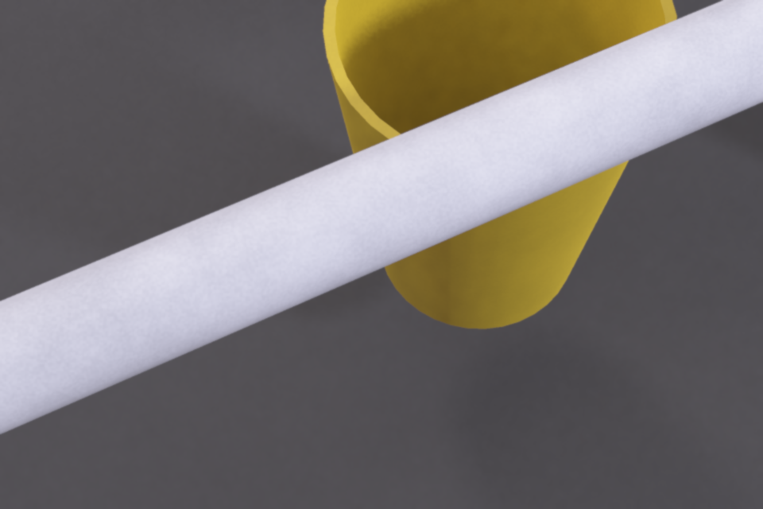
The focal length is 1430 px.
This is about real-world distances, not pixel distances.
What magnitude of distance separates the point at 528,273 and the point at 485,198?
101 millimetres

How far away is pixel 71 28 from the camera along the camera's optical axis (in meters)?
0.563

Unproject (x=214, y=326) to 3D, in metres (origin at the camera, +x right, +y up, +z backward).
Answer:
(-0.035, -0.015, -0.303)

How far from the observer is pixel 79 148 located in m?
0.536

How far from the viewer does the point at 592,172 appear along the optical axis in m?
0.326

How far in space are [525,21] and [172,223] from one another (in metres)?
0.166

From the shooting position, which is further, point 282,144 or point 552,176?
point 282,144

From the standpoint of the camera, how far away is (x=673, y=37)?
326 millimetres

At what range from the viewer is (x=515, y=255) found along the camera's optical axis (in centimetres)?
39.4

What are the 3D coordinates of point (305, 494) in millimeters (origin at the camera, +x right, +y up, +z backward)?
(-25, -79, -472)

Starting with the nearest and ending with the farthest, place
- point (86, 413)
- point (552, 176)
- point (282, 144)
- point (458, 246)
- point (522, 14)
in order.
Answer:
point (552, 176) < point (458, 246) < point (522, 14) < point (86, 413) < point (282, 144)

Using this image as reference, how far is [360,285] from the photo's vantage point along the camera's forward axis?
50.8cm

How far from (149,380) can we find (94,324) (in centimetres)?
20.1

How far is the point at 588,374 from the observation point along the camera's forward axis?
0.491 meters

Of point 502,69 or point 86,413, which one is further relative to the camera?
point 86,413

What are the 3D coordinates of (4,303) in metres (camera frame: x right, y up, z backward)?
(-0.079, -0.010, -0.298)

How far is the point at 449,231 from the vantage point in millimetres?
316

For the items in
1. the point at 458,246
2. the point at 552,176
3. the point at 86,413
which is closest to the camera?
the point at 552,176

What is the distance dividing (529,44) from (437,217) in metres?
0.132

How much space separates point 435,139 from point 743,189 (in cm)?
24.5

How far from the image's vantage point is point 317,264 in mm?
305

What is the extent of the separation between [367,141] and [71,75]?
0.738ft

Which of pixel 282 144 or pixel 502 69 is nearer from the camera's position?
pixel 502 69
